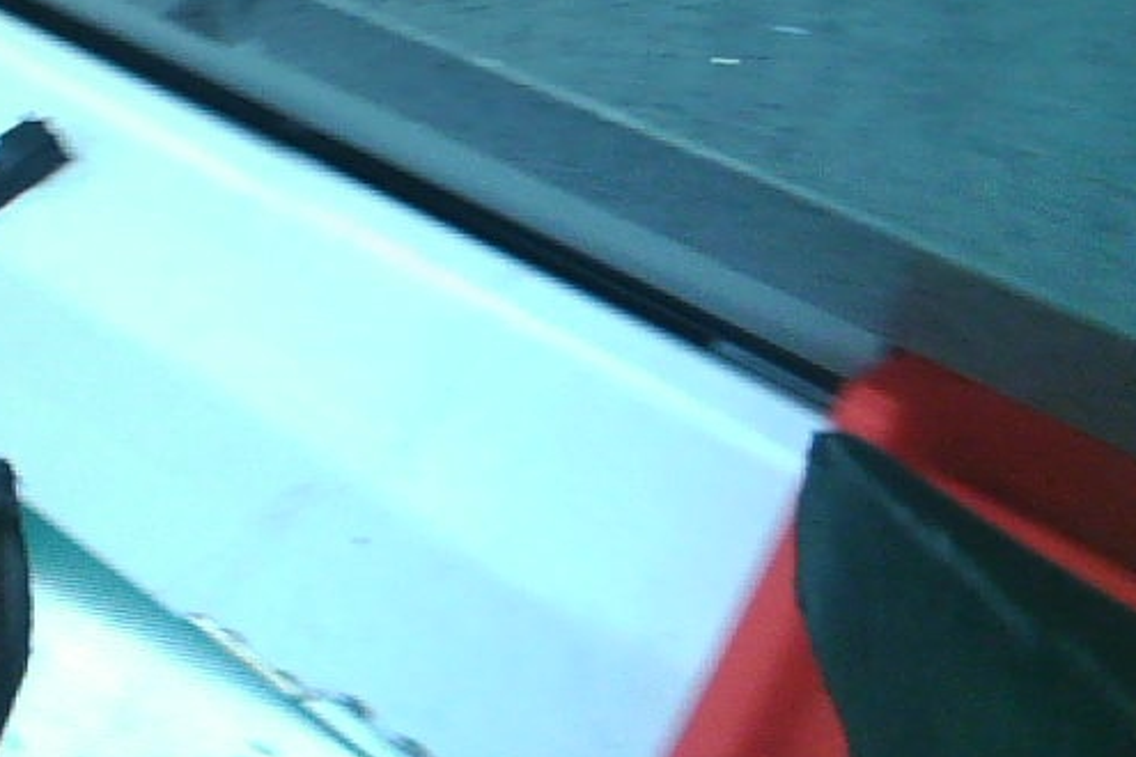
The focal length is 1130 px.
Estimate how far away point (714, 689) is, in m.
0.27
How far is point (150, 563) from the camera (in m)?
0.33
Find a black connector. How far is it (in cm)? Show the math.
Pixel: (28, 152)
Opposite edges: (0, 138), (32, 185)
Span in the image = √((32 − 0)² + (185 − 138)²) = 57 px
True span ≈ 2.2 cm
Distance from the camera = focal length × true span ÷ span in the image = 1130 × 2.2 ÷ 57 = 43.6 cm
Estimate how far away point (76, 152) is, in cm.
44.9
